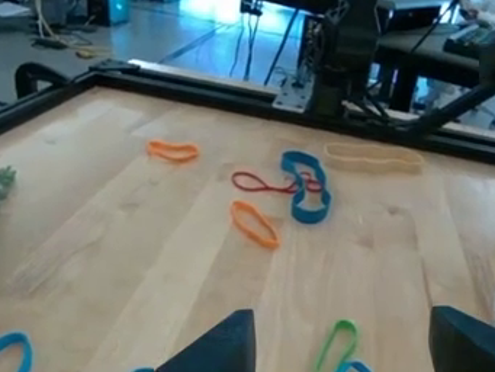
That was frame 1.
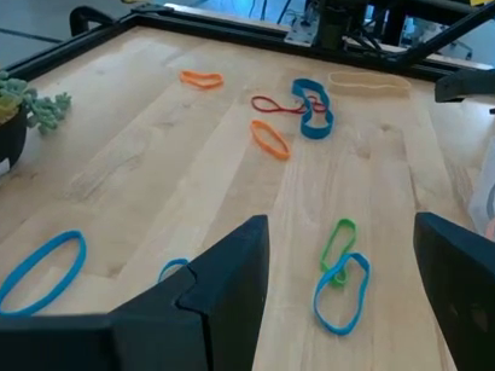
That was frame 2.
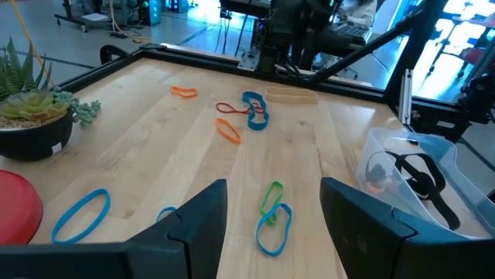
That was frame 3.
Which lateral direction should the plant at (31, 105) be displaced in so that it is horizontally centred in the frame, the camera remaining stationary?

Right.

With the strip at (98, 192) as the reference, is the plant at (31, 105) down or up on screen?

Up.

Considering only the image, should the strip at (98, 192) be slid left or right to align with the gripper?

Right.

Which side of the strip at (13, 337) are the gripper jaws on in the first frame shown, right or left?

Right.

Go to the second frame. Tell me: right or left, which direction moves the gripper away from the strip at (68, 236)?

Right.

